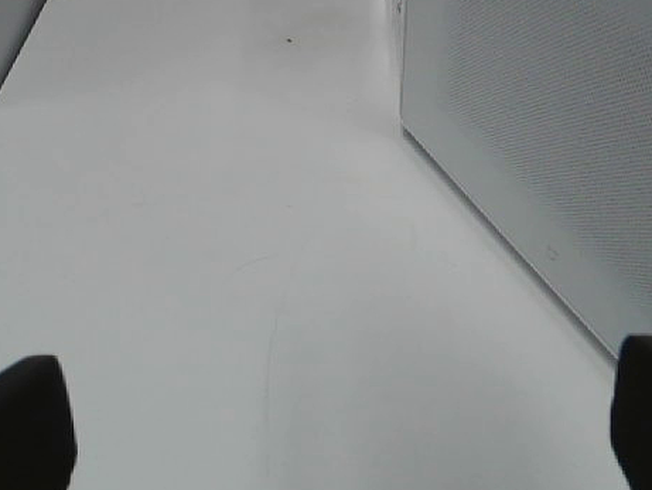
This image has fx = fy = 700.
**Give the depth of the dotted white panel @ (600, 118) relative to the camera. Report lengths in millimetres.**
346mm

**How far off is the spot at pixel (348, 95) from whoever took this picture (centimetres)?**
58.7cm

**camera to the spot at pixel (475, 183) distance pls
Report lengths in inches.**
18.9in

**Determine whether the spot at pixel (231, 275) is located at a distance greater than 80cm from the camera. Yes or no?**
No

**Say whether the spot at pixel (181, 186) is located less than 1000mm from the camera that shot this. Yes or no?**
Yes

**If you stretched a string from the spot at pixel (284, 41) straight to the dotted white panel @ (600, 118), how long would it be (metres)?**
0.365m

